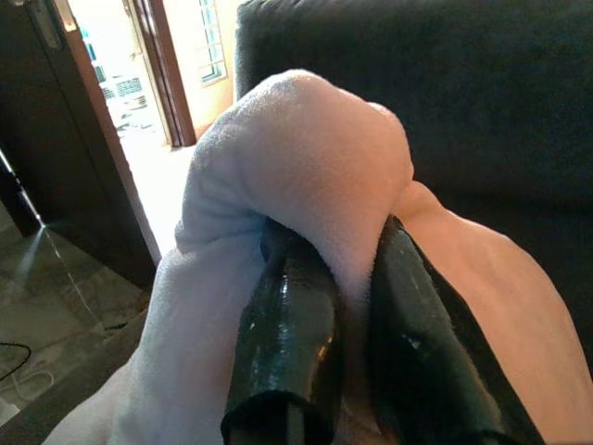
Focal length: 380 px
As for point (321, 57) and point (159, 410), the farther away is point (321, 57).
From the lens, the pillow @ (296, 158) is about 7 cm away.
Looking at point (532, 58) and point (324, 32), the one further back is point (324, 32).
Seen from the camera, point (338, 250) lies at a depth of 7 cm.
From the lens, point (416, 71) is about 37 cm away.
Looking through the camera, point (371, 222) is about 7 cm away.
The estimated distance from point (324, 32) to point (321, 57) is 3 cm.
